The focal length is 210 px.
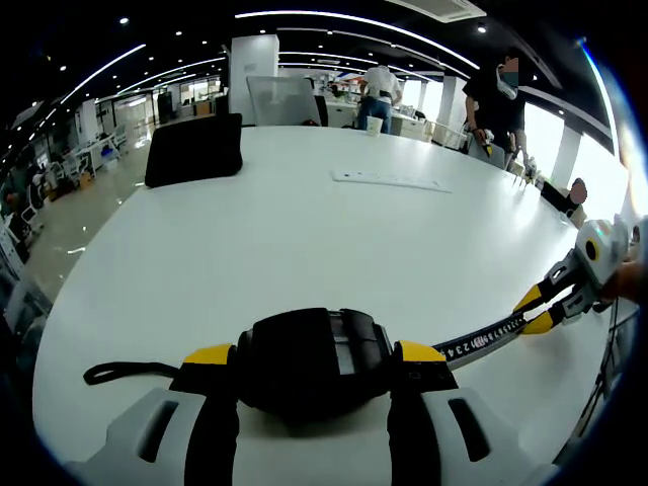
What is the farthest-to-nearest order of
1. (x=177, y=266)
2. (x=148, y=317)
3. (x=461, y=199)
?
(x=461, y=199)
(x=177, y=266)
(x=148, y=317)

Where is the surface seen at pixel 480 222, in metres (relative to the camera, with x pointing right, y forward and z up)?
(0.345, 0.361, 0.052)

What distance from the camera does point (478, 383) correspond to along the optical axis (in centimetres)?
12.9

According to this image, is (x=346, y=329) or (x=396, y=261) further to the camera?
(x=396, y=261)

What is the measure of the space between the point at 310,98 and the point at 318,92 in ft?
14.867

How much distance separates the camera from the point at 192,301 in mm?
182

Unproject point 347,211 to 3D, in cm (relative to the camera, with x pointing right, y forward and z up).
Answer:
(4.4, 32.8, 5.5)

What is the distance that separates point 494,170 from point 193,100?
20.882 ft

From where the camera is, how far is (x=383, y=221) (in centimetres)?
31.5

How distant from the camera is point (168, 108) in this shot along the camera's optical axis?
3647mm

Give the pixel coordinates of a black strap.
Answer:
(127,372)

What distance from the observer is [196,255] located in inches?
9.02

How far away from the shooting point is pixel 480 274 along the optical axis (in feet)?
0.795

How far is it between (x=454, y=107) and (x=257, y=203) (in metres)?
6.332

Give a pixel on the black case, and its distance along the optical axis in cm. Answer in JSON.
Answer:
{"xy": [315, 358], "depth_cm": 7.3}

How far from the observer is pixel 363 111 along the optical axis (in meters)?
2.098

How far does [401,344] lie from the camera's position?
0.096 m

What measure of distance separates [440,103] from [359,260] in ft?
21.738

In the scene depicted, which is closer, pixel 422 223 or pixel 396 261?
pixel 396 261
